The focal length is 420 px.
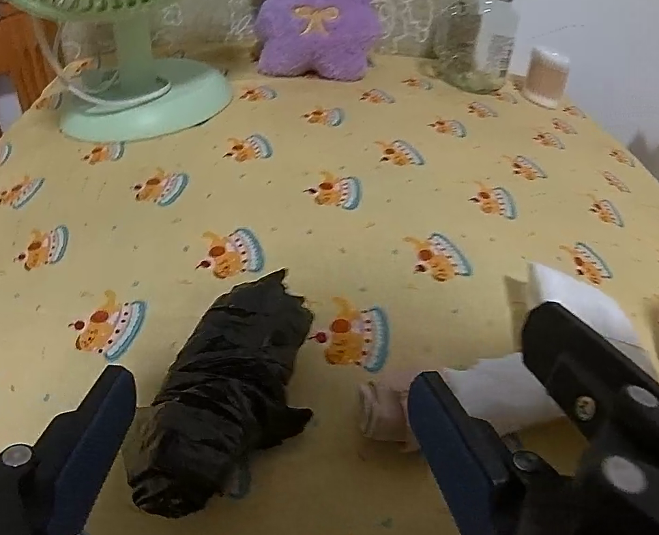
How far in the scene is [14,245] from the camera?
20.8 cm

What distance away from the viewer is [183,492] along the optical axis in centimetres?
10.2

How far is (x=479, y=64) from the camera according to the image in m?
0.429

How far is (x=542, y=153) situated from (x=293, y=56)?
0.893 ft

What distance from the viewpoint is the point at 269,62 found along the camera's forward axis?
1.351 feet

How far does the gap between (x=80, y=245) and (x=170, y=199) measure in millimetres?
66

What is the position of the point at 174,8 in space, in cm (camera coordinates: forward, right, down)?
(43.1, -18.4, -33.0)

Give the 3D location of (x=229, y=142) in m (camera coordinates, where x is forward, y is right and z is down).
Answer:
(0.310, -0.076, -0.097)

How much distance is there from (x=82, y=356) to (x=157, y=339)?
3.8 cm

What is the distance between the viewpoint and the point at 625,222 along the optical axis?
29.5 centimetres

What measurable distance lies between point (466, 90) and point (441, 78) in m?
0.039

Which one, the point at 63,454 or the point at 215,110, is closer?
the point at 63,454

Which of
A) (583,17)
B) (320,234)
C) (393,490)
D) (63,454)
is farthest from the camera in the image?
(583,17)

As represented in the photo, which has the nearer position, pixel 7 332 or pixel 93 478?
pixel 93 478

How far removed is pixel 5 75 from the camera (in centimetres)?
41.5

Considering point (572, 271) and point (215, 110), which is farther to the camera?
point (215, 110)

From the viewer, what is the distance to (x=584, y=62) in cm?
54.2

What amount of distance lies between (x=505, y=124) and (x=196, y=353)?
1.266ft

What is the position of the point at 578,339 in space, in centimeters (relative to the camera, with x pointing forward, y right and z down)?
(8.4, 5.8, 1.6)

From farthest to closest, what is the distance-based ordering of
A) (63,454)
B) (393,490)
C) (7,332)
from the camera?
(7,332)
(393,490)
(63,454)

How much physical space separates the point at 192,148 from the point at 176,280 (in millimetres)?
139

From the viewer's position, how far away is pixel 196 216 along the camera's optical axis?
243 millimetres

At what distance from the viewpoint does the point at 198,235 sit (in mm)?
231
